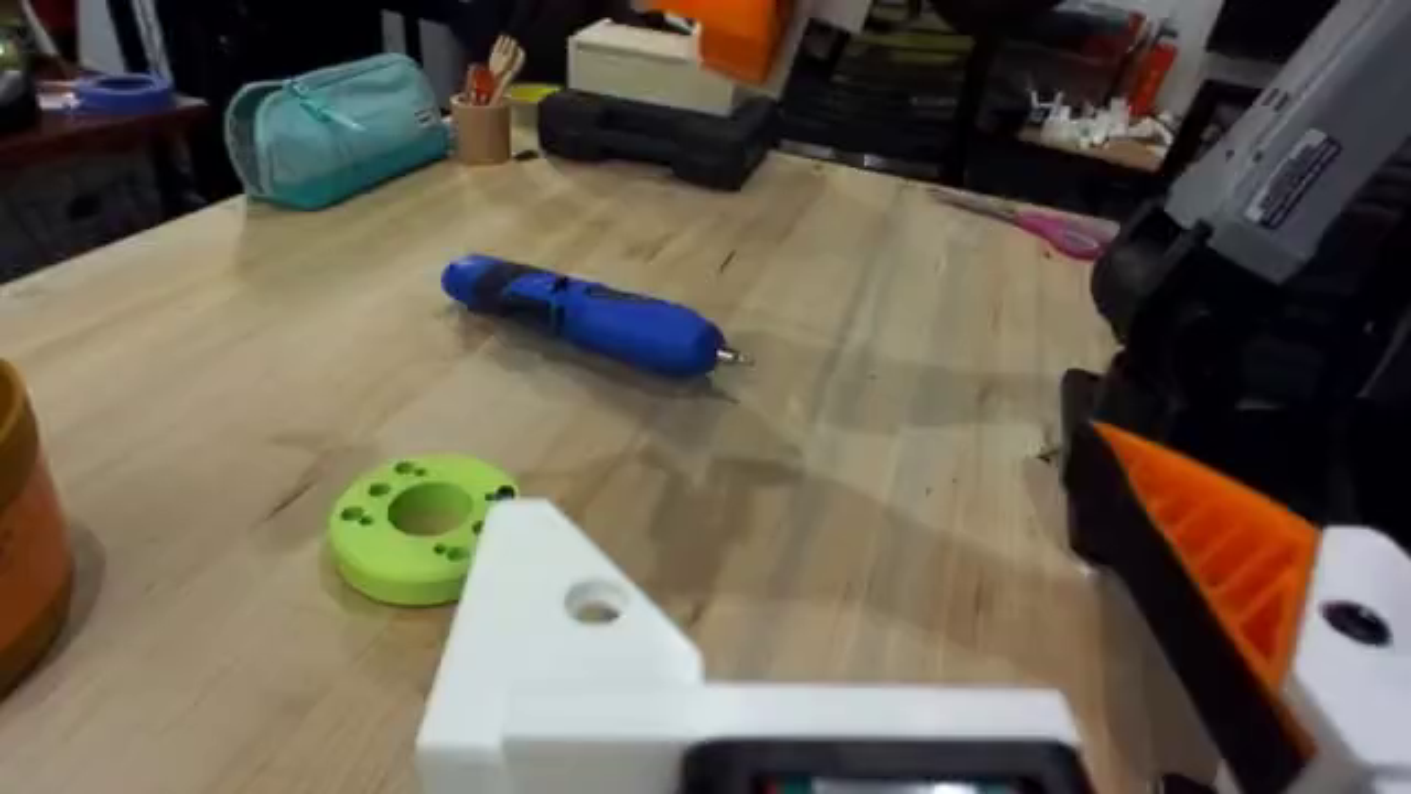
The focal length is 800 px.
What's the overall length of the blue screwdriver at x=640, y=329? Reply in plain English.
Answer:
At full length, the blue screwdriver at x=640, y=329 measures close to 22 cm.
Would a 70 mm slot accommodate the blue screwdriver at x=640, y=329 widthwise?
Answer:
Yes
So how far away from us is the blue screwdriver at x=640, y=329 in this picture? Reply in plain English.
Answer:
The range from the camera to the blue screwdriver at x=640, y=329 is 51 cm.
